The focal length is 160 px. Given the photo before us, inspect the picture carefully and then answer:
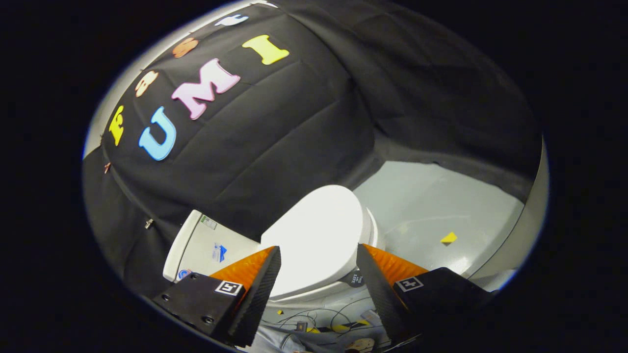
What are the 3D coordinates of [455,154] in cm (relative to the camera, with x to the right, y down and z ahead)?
(66.8, -15.9, 56.6)

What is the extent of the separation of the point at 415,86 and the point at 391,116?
0.970ft

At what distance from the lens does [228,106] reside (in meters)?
0.664

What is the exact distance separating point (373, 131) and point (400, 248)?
2.808 feet

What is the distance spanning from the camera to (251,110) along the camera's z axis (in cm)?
71.4

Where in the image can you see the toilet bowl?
[372,232]

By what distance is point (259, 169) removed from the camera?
2.824 ft

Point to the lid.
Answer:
(319, 235)

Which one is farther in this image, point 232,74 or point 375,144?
point 375,144

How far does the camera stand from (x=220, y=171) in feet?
2.587

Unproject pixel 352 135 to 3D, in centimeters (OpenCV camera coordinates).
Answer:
(20.9, -34.6, 95.5)

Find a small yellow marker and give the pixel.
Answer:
[449,238]

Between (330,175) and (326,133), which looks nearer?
(326,133)

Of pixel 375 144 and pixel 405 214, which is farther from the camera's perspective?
pixel 375 144

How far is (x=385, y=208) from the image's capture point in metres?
0.726

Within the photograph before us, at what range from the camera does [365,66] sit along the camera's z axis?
0.616 m

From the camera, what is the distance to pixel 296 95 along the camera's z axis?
752 millimetres

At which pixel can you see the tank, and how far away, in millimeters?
(196, 242), 384 millimeters

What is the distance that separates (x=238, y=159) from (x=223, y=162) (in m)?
0.088

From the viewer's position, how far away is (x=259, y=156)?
0.830 meters

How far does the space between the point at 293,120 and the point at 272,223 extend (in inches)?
30.01

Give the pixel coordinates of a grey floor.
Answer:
[441,206]
